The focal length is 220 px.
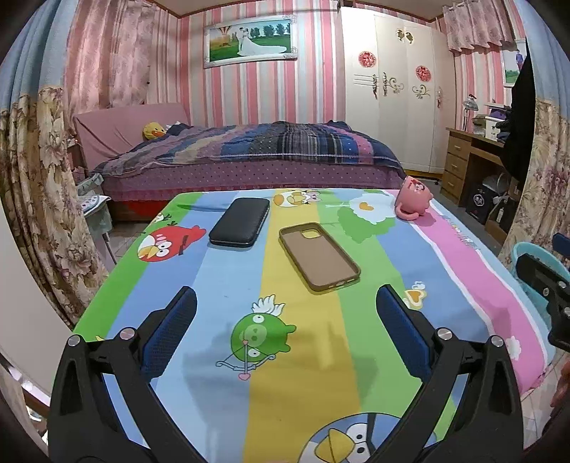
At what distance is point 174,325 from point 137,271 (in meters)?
0.283

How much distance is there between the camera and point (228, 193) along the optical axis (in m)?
0.545

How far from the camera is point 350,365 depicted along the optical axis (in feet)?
0.572

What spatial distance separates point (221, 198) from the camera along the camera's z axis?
0.516 metres

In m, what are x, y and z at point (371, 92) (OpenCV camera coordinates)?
(0.982, -1.522, 2.029)

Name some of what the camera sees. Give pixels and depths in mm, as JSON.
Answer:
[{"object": "black phone", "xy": [239, 226], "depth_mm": 378}, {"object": "tablecloth", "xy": [228, 281], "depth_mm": 282}]

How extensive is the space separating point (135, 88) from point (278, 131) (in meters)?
1.830

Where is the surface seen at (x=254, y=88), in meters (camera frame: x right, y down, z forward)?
(-0.428, -1.923, 2.615)

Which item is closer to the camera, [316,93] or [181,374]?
[181,374]

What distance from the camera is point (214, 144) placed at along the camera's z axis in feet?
4.017

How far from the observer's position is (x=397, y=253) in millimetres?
321

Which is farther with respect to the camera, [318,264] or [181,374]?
[318,264]

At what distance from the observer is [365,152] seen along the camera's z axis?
1.090 metres

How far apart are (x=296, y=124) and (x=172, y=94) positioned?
6.402ft

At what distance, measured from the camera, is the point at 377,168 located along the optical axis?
1.098m

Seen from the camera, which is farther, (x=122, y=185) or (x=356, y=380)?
(x=122, y=185)

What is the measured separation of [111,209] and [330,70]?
3.032 m

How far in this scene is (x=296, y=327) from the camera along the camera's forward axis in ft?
0.720
